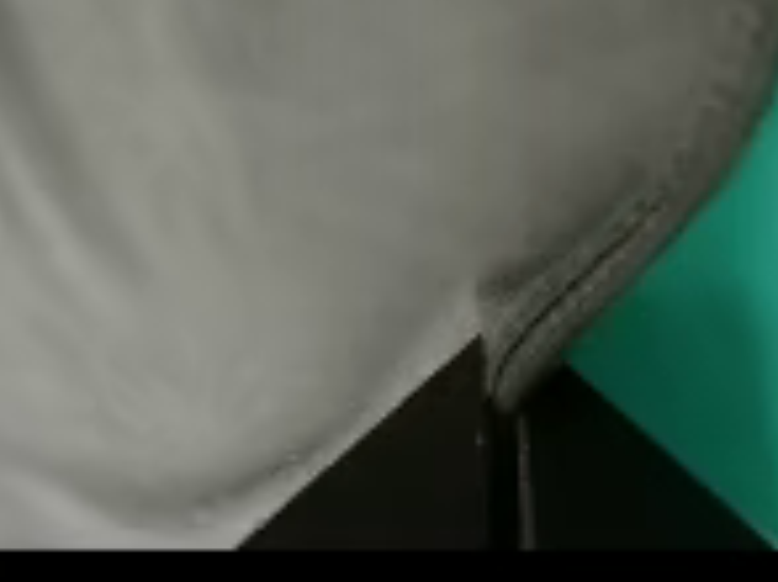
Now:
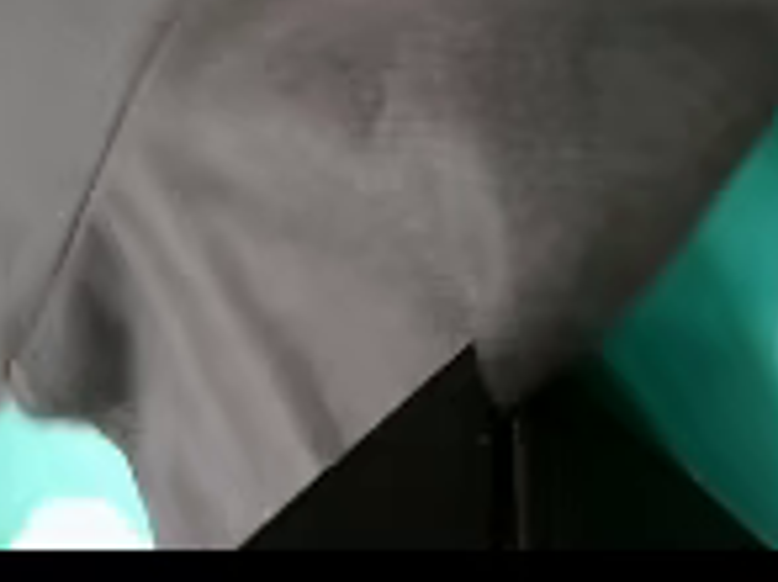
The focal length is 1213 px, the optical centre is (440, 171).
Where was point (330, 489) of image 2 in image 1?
on the gripper
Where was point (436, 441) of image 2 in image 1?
on the gripper
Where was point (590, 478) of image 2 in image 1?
on the gripper
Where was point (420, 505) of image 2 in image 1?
on the gripper
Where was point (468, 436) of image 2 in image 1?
on the gripper
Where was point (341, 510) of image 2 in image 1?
on the gripper
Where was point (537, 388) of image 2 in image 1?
on the gripper
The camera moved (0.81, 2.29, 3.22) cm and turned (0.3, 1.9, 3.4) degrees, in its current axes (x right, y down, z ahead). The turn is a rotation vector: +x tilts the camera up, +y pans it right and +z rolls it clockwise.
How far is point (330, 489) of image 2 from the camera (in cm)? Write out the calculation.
Same point in image 1: it moves with the camera, so can't triangulate
Estimated depth ~ 11.7 cm
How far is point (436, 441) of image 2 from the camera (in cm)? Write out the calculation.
Same point in image 1: it moves with the camera, so can't triangulate
Estimated depth ~ 12.7 cm
